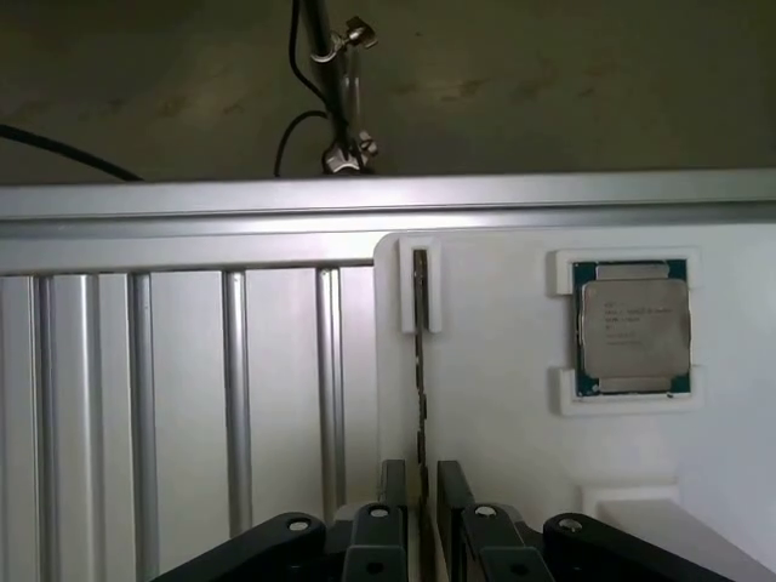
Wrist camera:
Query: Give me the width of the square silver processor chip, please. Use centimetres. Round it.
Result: 4 centimetres
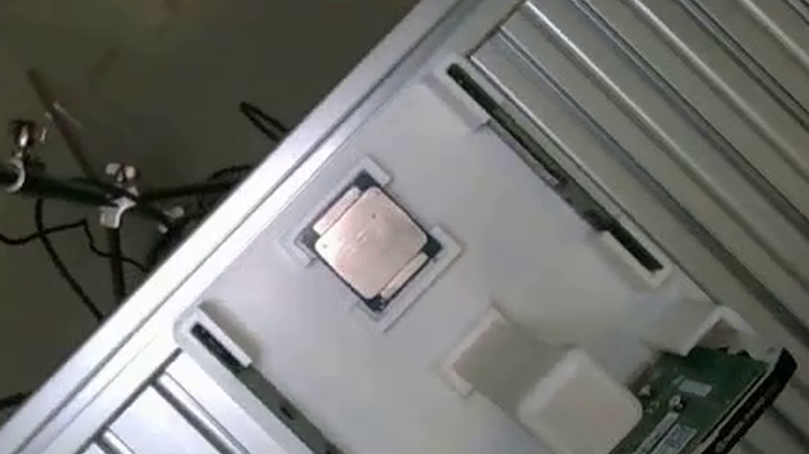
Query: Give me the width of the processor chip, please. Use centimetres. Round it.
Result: 5 centimetres
